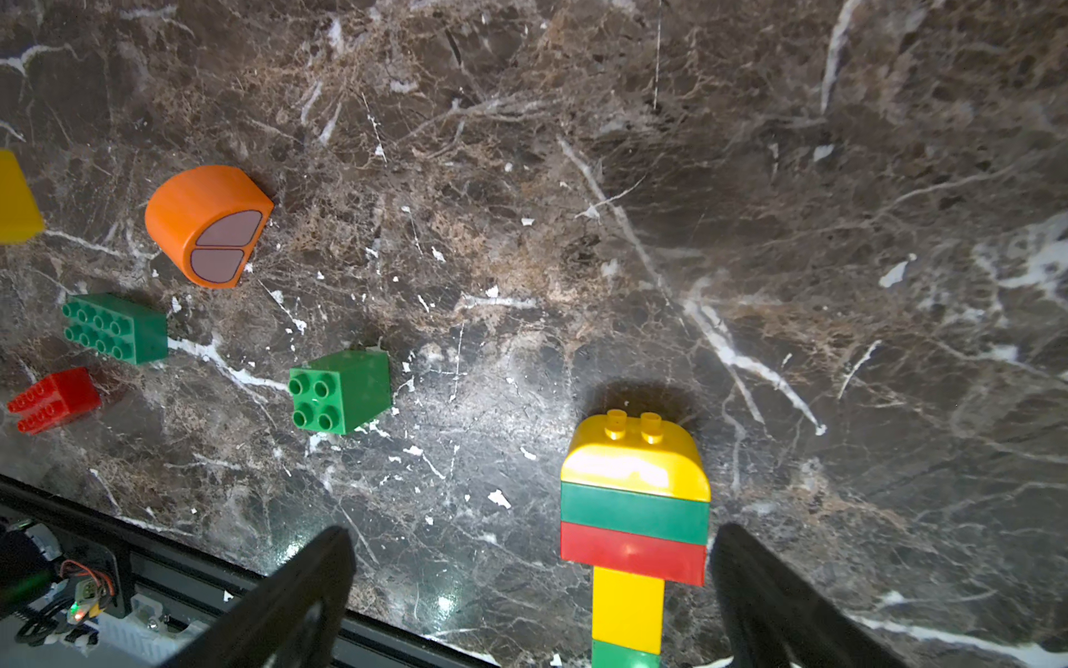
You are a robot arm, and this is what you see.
Operator: Please check if the green oblong brick at column 654, row 516's width goes beyond 0.29 inches. Return JSON.
Robot: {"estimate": true}
